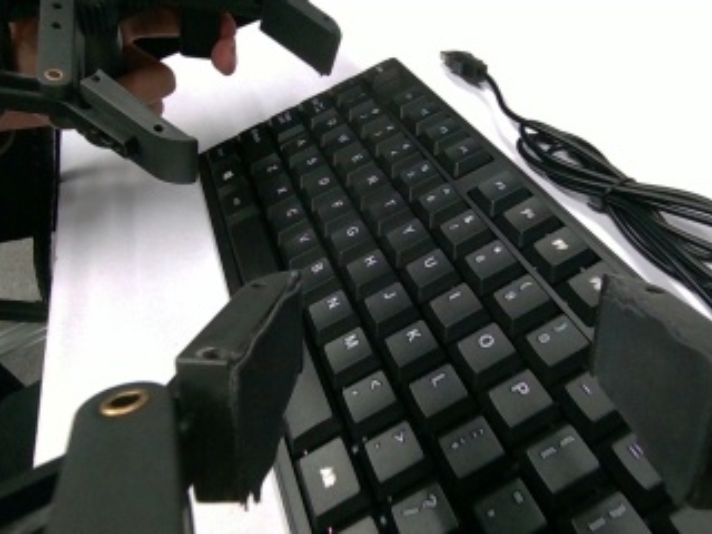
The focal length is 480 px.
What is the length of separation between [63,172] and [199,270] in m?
0.174

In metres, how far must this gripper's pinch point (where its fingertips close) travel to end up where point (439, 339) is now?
0.050

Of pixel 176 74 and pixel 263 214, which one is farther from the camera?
pixel 176 74

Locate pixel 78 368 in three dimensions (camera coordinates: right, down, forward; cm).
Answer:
(-12.0, 4.4, 22.0)

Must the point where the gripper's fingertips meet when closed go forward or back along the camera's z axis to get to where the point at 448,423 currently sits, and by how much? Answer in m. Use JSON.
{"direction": "forward", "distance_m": 0.026}

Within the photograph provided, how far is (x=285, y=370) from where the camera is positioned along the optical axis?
0.087 metres

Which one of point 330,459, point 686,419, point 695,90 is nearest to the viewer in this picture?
point 686,419

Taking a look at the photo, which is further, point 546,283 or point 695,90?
point 695,90

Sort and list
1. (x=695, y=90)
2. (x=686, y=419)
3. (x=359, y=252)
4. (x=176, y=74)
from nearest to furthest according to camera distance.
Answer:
(x=686, y=419), (x=359, y=252), (x=695, y=90), (x=176, y=74)

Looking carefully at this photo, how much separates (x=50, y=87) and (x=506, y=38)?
24.1 centimetres

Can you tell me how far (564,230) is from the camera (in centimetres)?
16.0

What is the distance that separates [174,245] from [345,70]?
6.33 inches

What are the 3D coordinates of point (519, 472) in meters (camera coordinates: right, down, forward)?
(0.043, 0.054, 0.124)

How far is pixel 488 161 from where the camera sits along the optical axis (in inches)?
7.82

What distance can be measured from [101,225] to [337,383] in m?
0.198

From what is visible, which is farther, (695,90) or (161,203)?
(161,203)

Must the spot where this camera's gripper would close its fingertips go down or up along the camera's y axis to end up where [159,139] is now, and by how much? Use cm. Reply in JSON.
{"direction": "up", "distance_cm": 5.1}

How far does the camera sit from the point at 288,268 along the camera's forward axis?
0.653 ft

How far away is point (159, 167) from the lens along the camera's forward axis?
6.87 inches

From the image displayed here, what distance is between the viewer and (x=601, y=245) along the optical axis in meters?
0.155

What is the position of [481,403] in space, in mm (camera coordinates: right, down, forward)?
(37, 40, 138)

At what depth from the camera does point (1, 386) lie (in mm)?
429

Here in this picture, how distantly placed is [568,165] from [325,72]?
0.399ft

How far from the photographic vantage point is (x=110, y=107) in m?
0.167

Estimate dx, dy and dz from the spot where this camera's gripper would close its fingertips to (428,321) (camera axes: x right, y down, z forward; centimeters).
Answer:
(0.6, 1.0, 5.1)

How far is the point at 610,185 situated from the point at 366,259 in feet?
0.324

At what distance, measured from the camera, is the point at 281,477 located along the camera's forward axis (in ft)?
0.489
